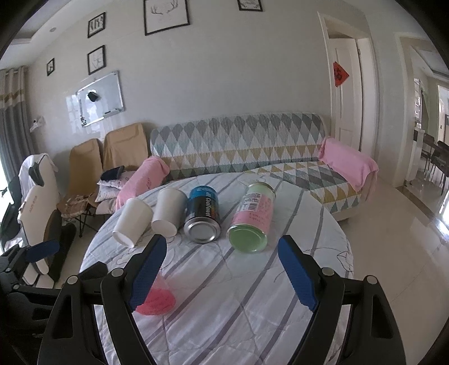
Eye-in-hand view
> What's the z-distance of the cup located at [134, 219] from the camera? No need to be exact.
0.30 m.
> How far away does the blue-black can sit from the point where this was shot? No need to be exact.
0.28 m.
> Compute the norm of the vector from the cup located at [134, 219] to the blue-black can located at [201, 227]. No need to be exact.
0.14 m.
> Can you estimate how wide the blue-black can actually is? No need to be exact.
0.06 m.
